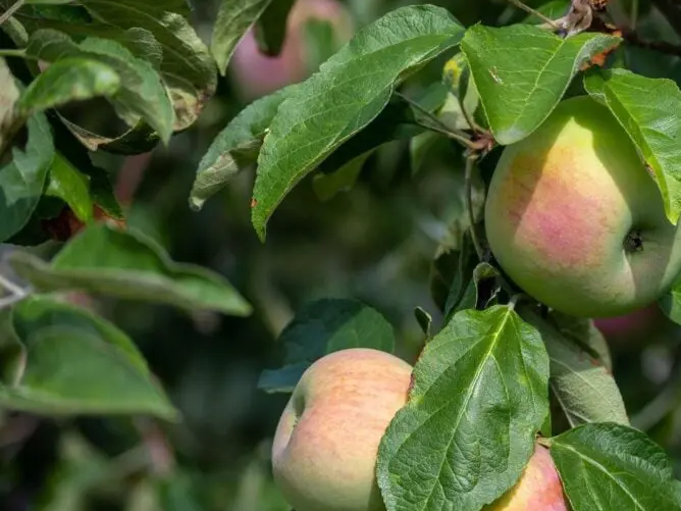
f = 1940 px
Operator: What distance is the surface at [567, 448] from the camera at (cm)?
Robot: 65.9 centimetres
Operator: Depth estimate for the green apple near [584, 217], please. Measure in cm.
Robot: 64.5 centimetres
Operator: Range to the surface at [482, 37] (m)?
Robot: 0.636 metres
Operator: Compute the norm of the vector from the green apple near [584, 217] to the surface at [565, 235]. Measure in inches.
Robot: 0.3 inches
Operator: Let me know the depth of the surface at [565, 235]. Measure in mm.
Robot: 646 millimetres
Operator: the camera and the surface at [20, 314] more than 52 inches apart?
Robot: no
